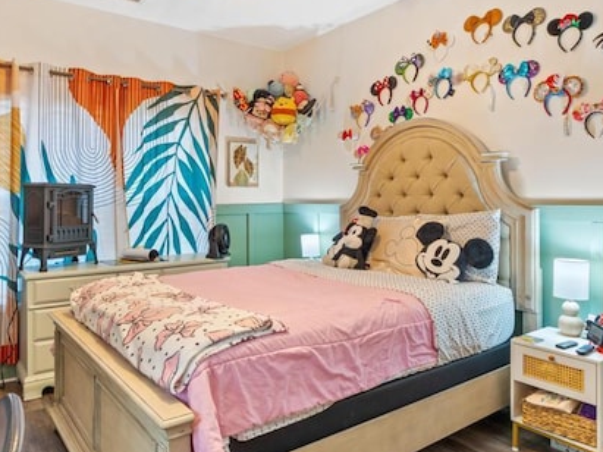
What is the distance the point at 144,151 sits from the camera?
376 centimetres

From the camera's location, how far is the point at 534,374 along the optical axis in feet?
7.84

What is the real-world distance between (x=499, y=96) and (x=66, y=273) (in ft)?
9.58

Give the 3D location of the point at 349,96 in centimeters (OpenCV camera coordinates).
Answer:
(39, -106, 401)

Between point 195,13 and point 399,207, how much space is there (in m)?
2.15

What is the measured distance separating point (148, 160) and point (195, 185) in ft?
1.42

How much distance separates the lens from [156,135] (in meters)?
3.82

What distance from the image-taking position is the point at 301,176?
454 centimetres

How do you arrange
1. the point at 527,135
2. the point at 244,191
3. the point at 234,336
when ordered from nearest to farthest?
the point at 234,336, the point at 527,135, the point at 244,191

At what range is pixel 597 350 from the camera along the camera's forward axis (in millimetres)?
2281

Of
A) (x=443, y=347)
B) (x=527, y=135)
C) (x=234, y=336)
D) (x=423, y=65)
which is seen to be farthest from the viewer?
(x=423, y=65)

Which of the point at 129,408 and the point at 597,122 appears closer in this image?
the point at 129,408

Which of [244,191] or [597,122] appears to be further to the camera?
[244,191]

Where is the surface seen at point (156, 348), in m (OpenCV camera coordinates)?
(-0.48, 0.40, 1.60)

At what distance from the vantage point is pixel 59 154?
11.1ft

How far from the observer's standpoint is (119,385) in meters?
1.63

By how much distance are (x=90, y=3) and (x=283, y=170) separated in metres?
2.14

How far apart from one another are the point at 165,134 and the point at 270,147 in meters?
1.11

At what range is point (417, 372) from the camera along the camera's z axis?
2169 millimetres

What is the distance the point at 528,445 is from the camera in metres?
2.51

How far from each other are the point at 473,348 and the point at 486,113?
1.49 meters

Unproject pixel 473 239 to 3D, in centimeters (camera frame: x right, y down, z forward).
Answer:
(95, 8, 273)

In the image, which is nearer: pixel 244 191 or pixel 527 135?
pixel 527 135
